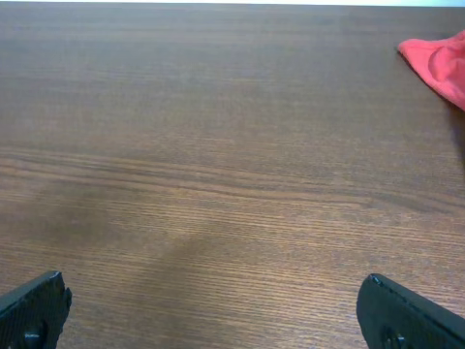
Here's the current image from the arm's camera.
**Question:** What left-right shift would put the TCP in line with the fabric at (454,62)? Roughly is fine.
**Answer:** My estimate is 29 cm right.

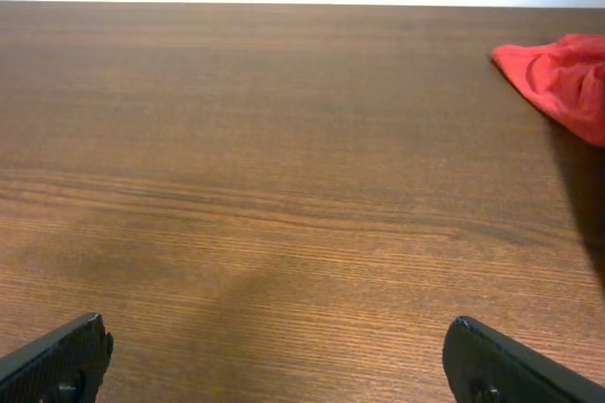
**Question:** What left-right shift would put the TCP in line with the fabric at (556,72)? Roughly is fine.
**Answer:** My estimate is 28 cm right.

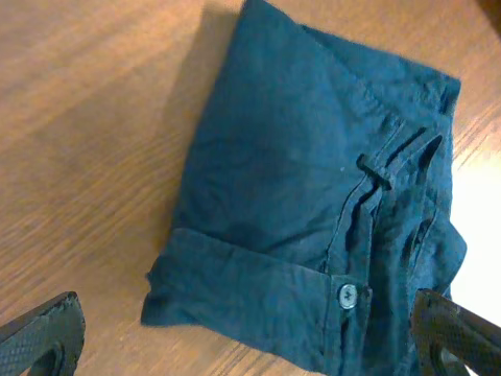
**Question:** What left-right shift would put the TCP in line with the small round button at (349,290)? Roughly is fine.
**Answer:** My estimate is 7 cm right.

